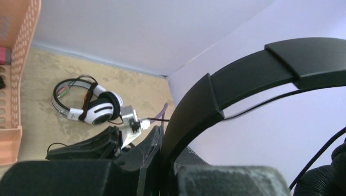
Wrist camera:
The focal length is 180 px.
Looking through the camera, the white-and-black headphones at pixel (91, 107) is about 53 cm away.
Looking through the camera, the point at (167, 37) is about 74 cm away.
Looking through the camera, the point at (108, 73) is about 74 cm away.
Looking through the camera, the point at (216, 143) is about 85 cm away.
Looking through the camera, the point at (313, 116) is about 62 cm away.
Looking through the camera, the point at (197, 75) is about 94 cm away.
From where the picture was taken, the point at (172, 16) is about 64 cm away.
